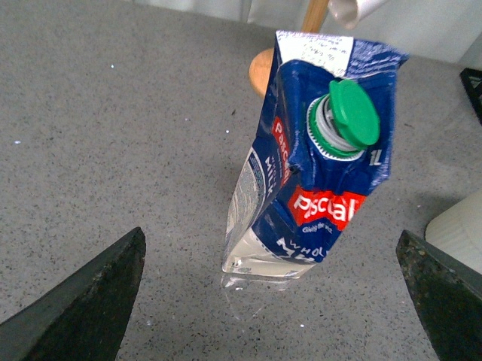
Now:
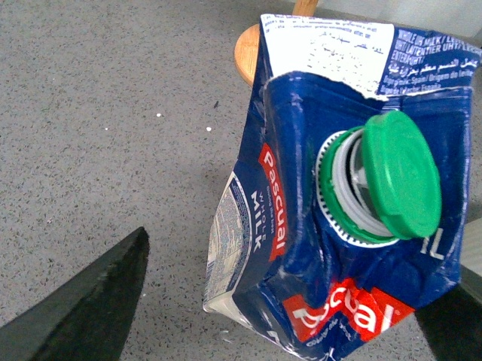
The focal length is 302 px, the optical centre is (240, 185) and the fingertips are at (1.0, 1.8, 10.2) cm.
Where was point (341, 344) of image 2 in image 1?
[326, 241]
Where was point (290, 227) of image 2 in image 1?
[291, 145]
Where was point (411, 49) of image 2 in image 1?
[364, 52]
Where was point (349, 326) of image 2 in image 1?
[331, 223]
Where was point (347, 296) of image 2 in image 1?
[329, 205]
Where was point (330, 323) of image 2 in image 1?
[319, 223]
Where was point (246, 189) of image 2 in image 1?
[261, 157]
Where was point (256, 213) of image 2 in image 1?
[269, 172]
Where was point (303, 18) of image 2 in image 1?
[300, 33]
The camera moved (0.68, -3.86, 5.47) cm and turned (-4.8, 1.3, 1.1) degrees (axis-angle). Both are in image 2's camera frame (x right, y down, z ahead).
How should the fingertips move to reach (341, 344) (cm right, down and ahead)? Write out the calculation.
In image 1: (326, 241)
Lens distortion: small
Corrected for the turn = (326, 241) rotated by (4.8, -1.3, -1.1) degrees = (318, 213)
Parallax in y = 213 - 344 = -131 px
Pixels from centre = 213 - 185 = 28 px
Depth = (focal length · move down - pixels from centre · move ahead) / parallax = (302 · (-3.86) - 28 · 5.47) / (-131) = (-1165.72 - 153.16) / (-131) = -1318.88 / (-131) = 10.1 cm
Right of the camera = (x - centre x) · depth / focal length = (341 - 240) · 10.1 / 302 = 3.4 cm
Down from the camera = (y - centre y) · depth / focal length = (344 - 185) · 10.1 / 302 = 5.3 cm
From the fingertips = (right, down, depth) - fingertips = (3.4, 5.3, 10.1) - (1.0, 1.8, 10.2) = (2.4, 3.5, -0.1) cm
Between the fingers? no
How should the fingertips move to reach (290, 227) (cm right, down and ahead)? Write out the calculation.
In image 1: (291, 145)
Lens distortion: small
Corrected for the turn = (291, 145) rotated by (4.8, -1.3, -1.1) degrees = (284, 118)
Parallax in y = 118 - 227 = -109 px
Pixels from centre = 118 - 185 = -67 px
Depth = (focal length · move down - pixels from centre · move ahead) / parallax = (302 · (-3.86) - (-67) · 5.47) / (-109) = (-1165.72 - (-366.49)) / (-109) = -799.23 / (-109) = 7.3 cm
Right of the camera = (x - centre x) · depth / focal length = (290 - 240) · 7.3 / 302 = 1.2 cm
Down from the camera = (y - centre y) · depth / focal length = (227 - 185) · 7.3 / 302 = 1.0 cm
From the fingertips = (right, down, depth) - fingertips = (1.2, 1.0, 7.3) - (1.0, 1.8, 10.2) = (0.2, -0.8, -2.9) cm
Between the fingers? no
